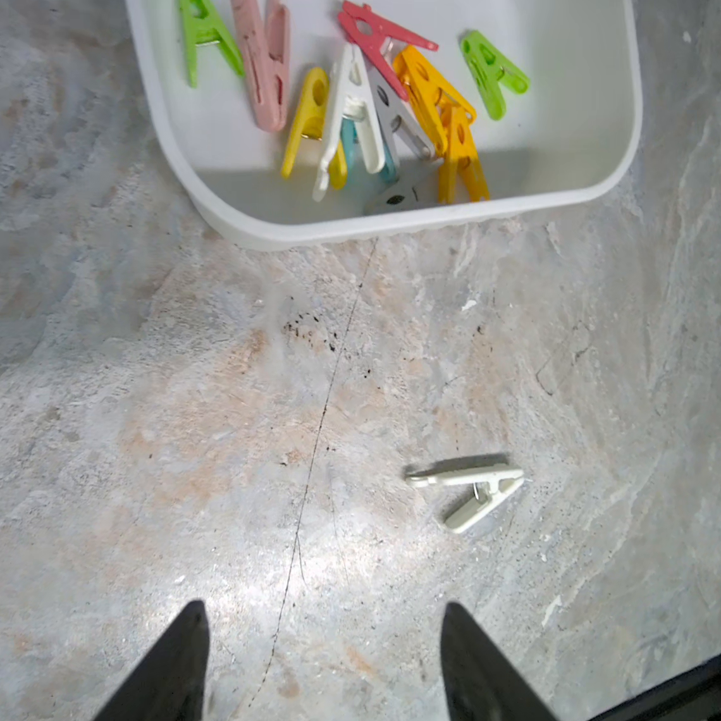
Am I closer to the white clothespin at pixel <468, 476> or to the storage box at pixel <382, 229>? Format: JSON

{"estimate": "storage box"}

